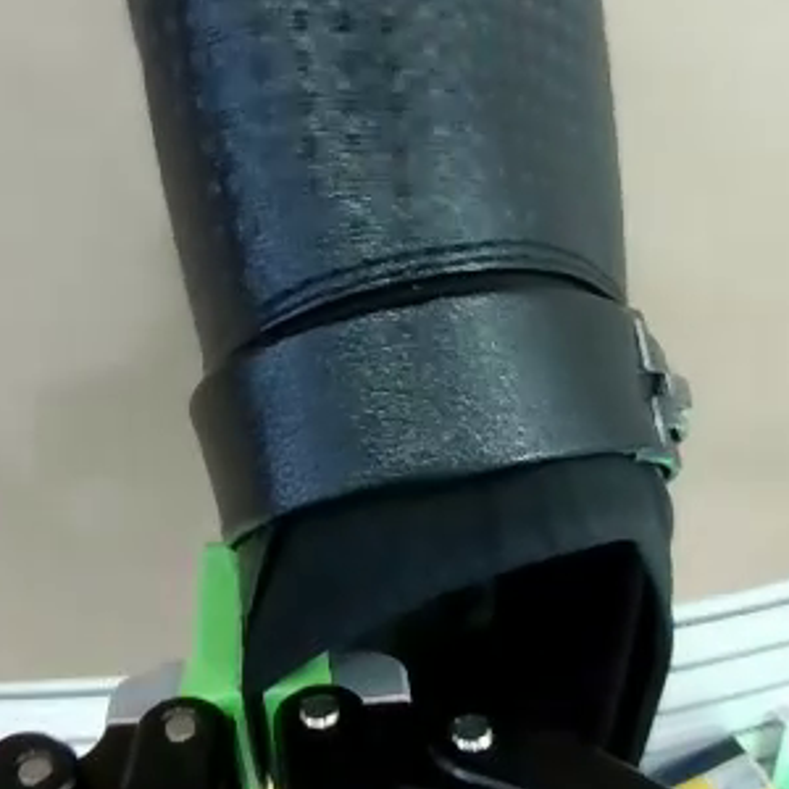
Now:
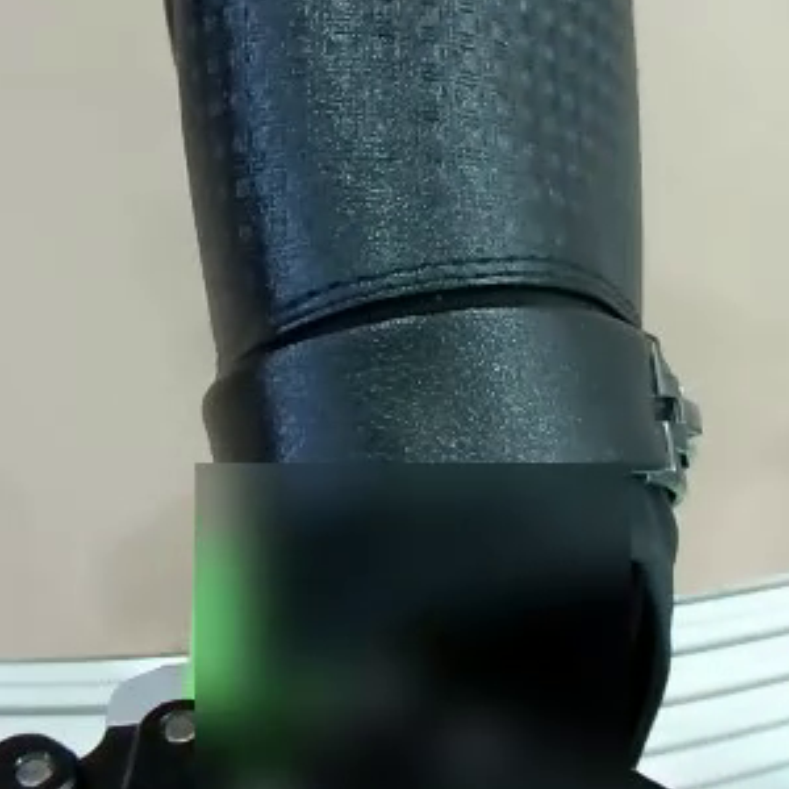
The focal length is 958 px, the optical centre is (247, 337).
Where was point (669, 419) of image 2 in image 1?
on the gripper
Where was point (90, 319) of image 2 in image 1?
out of view
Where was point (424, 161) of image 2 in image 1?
moved
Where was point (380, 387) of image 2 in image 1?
moved
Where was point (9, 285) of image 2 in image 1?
out of view
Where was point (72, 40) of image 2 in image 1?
out of view
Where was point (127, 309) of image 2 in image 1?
out of view
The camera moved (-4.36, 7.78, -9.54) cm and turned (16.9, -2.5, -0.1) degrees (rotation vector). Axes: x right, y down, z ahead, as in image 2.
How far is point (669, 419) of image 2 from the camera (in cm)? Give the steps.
In image 1: it moves with the camera, so can't triangulate
Depth by eye ≈ 11.9 cm
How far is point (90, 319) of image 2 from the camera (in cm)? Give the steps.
In image 1: out of view, so can't triangulate
Depth by eye ≈ 34.9 cm
